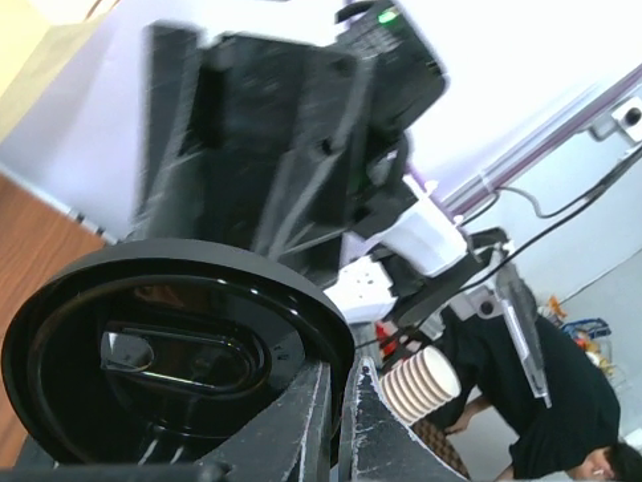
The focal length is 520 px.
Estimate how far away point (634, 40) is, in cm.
68.6
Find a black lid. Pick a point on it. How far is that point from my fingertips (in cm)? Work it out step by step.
Where the fingertips would meet: at (340, 364), depth: about 14.8 cm
Black lid: at (153, 348), depth: about 14.0 cm
Forward = object depth - fingertip depth = 14.0 - 14.8 = -0.8 cm
Right of the fingertips: about -5.1 cm
Down from the fingertips: about -0.6 cm
Straight-line distance = sqrt(forward^2 + right^2 + down^2) = sqrt((-0.8)^2 + (-5.1)^2 + (-0.6)^2) = 5.2 cm
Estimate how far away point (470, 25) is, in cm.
63.5
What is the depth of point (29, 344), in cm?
12.3
